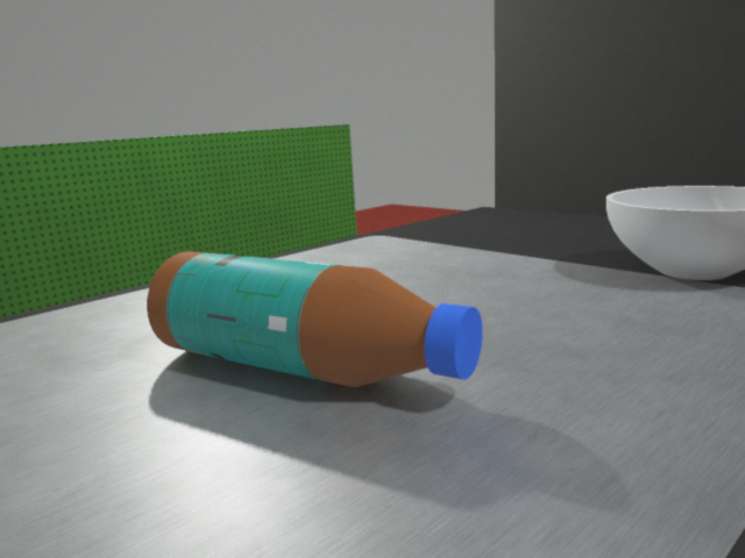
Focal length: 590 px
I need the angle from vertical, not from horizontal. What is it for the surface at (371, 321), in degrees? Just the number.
28
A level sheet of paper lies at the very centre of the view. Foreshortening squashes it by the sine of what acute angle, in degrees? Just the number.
15
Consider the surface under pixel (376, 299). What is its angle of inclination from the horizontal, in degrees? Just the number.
38
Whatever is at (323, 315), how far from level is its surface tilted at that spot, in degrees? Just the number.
62
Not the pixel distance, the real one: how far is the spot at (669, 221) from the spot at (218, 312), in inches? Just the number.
10.9
